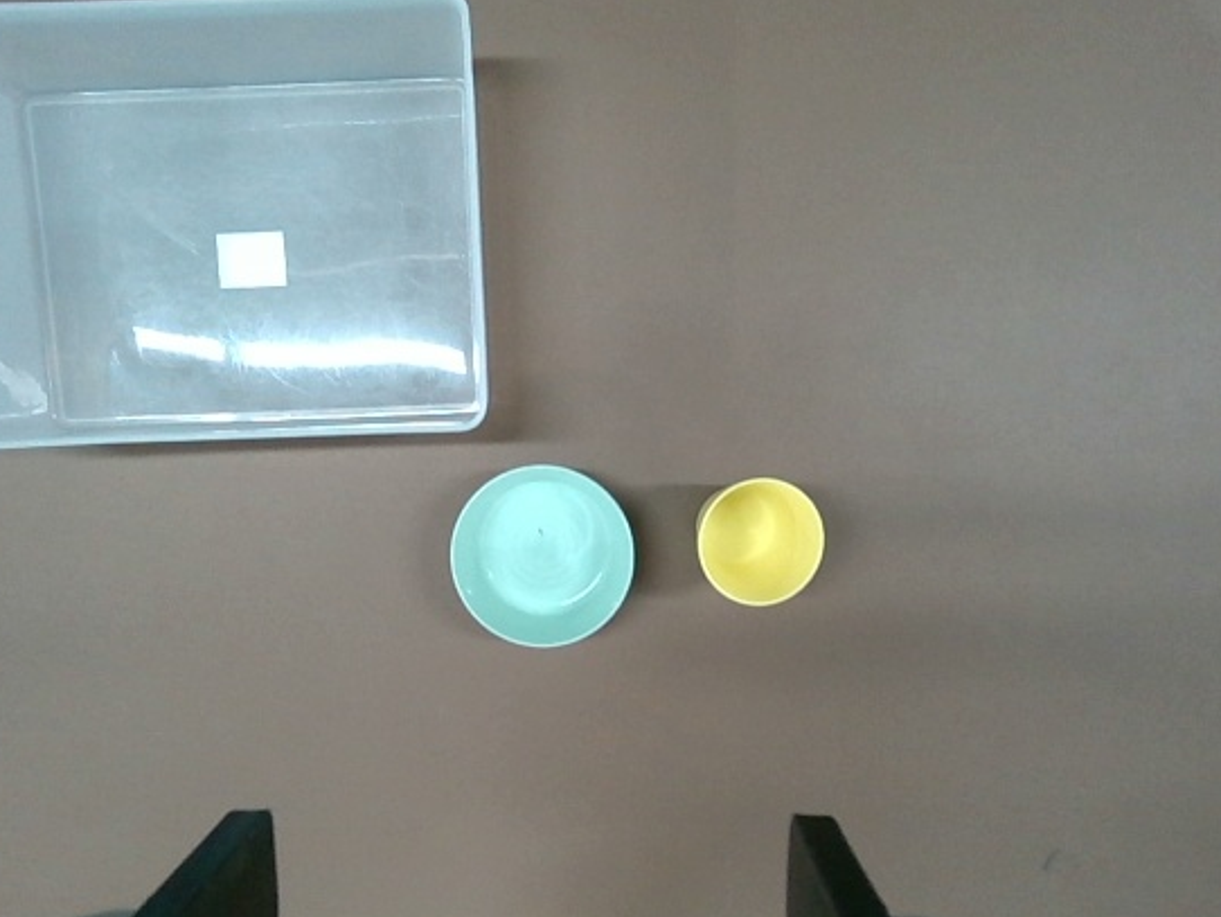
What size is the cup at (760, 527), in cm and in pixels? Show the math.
True span ≈ 8.6 cm
Edges: (760, 478), (760, 604)
Apparent span = 604 - 478 = 126 px
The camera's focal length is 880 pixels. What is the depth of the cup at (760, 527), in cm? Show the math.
Depth = focal length * true span / apparent span = 880 * 8.6 / 126 = 60.1 cm
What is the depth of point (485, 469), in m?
0.603
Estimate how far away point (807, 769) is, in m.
0.631
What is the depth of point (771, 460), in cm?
60.3
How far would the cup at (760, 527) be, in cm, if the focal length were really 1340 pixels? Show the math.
Depth = focal length * true span / apparent span = 1340 * 8.6 / 126 = 91.5 cm
